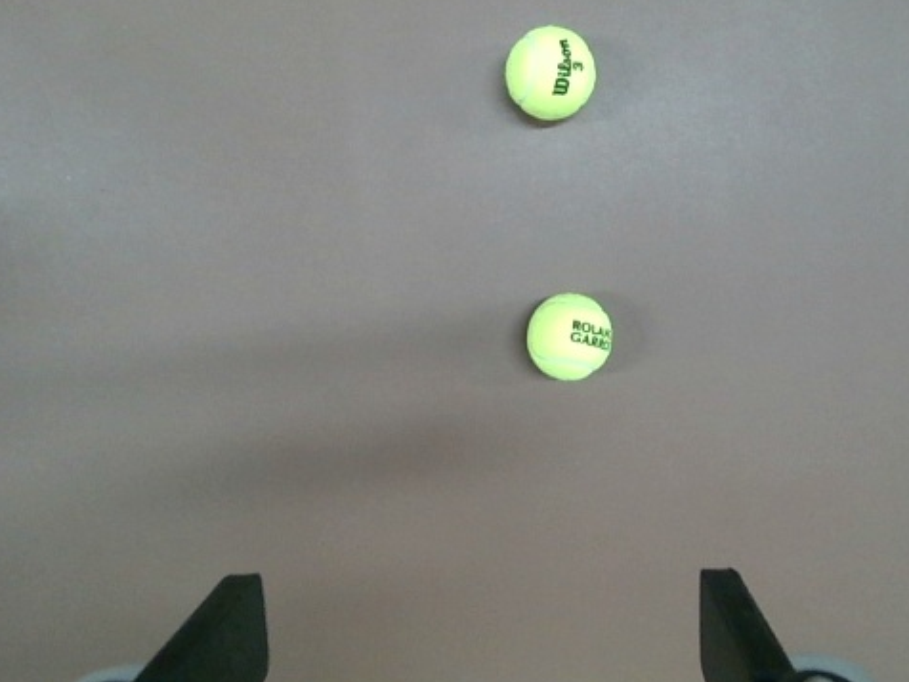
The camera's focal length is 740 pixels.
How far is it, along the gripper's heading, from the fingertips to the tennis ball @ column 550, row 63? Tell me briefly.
Approximately 398 mm.

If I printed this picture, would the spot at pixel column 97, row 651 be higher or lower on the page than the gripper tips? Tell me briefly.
In the picture, the spot at pixel column 97, row 651 appears lower than the gripper tips.

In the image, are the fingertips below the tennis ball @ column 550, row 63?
Yes.

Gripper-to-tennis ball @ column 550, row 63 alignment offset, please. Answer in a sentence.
Jog 29 mm right and 197 mm up.

